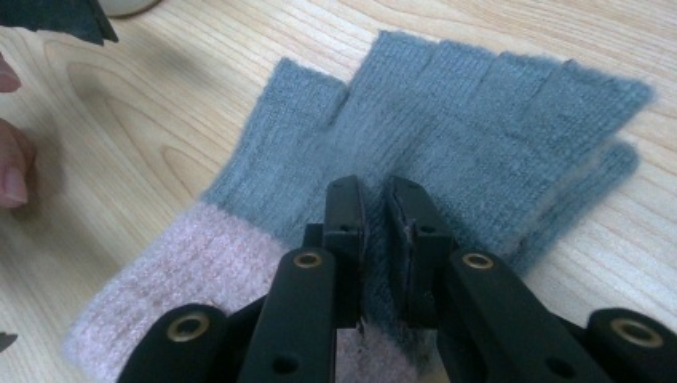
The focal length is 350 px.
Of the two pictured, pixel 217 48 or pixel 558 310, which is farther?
pixel 217 48

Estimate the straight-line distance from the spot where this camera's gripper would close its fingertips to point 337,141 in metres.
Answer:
0.03

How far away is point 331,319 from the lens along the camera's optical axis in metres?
0.05

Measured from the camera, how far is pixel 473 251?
0.07 metres

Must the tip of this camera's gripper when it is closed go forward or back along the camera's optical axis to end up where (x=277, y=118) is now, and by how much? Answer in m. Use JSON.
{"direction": "forward", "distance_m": 0.020}

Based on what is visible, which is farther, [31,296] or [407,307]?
[31,296]

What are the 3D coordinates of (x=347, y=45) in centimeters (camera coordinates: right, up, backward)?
(0.4, 6.7, -15.9)

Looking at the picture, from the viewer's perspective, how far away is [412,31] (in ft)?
0.51

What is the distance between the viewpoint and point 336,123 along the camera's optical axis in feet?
0.41

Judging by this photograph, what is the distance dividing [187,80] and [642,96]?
0.599 feet

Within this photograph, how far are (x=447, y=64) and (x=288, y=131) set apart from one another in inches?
2.49

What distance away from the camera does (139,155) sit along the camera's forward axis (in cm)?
15.7

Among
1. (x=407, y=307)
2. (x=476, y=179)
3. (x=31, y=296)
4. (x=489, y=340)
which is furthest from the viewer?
(x=31, y=296)

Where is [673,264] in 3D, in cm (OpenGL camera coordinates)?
(10.4, -2.3, -10.7)

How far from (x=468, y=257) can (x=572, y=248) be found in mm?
67

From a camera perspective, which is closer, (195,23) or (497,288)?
(497,288)

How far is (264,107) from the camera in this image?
5.36 inches

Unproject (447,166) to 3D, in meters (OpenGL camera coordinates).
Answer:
(0.035, 0.008, -0.109)

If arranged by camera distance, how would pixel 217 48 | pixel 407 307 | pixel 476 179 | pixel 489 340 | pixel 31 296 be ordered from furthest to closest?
pixel 217 48, pixel 31 296, pixel 476 179, pixel 407 307, pixel 489 340

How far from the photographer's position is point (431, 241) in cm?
7.3

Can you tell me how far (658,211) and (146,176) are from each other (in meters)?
0.20

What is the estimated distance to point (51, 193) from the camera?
0.16 m

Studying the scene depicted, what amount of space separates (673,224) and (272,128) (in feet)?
0.46

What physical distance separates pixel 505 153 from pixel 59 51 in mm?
230

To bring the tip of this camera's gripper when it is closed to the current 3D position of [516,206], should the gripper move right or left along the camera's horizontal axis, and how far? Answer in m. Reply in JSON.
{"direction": "right", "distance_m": 0.042}

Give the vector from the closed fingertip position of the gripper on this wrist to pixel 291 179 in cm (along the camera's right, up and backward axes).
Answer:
(-2.5, 1.1, -0.7)

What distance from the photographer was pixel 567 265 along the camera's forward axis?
4.43 inches
